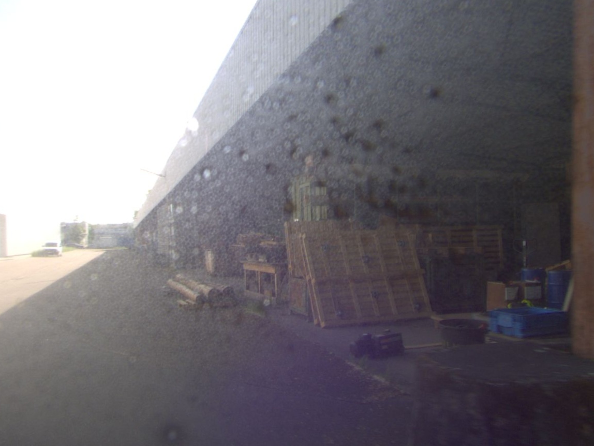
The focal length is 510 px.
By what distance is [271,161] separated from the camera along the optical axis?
84.5 feet

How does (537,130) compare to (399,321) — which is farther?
(537,130)

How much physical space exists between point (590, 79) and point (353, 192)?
8.50m

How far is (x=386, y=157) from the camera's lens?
22559 mm

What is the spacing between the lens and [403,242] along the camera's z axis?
8.75 metres

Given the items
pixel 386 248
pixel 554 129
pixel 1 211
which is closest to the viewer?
pixel 386 248

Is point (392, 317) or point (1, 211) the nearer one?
point (392, 317)

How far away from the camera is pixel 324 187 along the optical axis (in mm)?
11470

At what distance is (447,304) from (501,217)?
4.54 meters

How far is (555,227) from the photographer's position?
12.3 metres

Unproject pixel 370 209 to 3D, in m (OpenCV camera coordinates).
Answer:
(1.63, -0.29, 11.69)

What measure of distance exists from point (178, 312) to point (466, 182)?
7.38m

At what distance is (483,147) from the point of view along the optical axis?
20.3 meters

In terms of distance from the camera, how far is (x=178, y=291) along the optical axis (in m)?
13.9

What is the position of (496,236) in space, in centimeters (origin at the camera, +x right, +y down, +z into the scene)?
(447, 33, 1195)

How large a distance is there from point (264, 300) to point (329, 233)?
330 cm

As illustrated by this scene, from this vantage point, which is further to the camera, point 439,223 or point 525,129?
point 525,129

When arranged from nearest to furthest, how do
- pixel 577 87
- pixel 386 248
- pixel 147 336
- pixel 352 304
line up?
pixel 577 87 < pixel 147 336 < pixel 352 304 < pixel 386 248

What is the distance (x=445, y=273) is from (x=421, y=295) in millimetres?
1521

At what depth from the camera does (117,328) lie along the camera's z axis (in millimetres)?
8300

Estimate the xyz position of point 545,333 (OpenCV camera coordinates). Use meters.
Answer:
(1.62, 0.70, 3.47)

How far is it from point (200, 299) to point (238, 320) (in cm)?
176

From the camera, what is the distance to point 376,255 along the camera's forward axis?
873 cm
